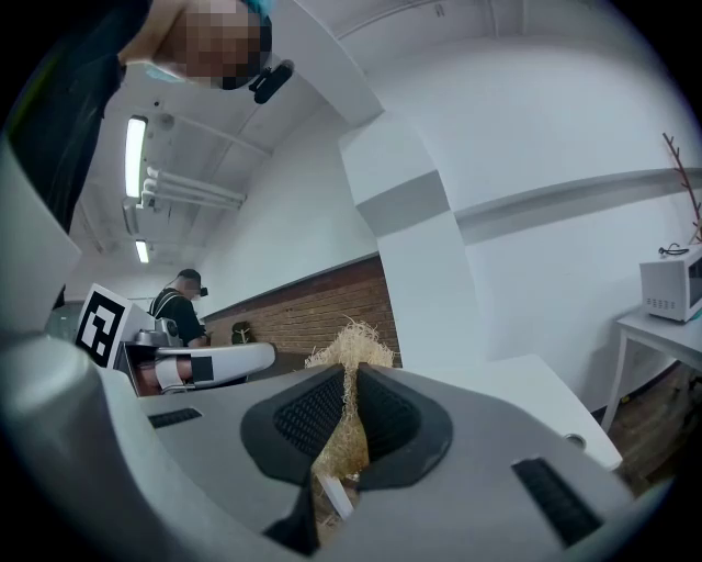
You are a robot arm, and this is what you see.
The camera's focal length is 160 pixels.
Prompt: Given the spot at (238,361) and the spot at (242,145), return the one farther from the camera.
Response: The spot at (242,145).

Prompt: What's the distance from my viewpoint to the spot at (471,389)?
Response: Around 43.9 centimetres.

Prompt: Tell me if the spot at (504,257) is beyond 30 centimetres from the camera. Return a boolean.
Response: True

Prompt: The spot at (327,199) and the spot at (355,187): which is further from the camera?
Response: The spot at (327,199).

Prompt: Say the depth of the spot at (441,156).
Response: Around 69.8 centimetres.

